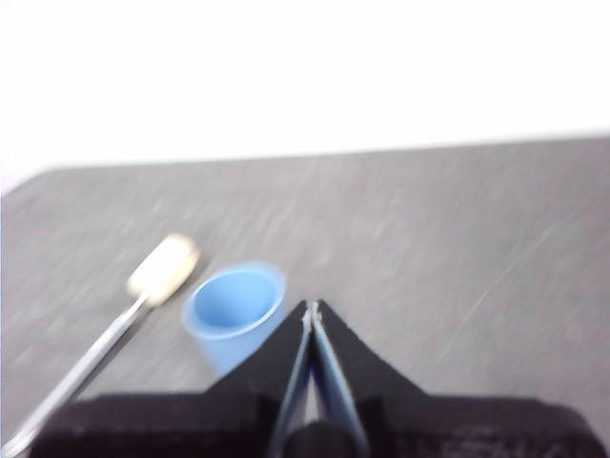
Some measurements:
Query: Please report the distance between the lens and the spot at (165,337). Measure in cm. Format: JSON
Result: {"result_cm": 49.0}
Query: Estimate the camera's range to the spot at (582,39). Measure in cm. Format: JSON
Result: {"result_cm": 63.8}
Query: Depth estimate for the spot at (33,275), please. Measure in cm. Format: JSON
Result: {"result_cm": 64.3}
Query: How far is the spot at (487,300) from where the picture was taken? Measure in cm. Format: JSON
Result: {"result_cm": 45.2}
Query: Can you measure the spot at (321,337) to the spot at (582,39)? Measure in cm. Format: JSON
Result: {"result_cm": 73.3}
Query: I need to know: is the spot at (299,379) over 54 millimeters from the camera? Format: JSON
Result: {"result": true}
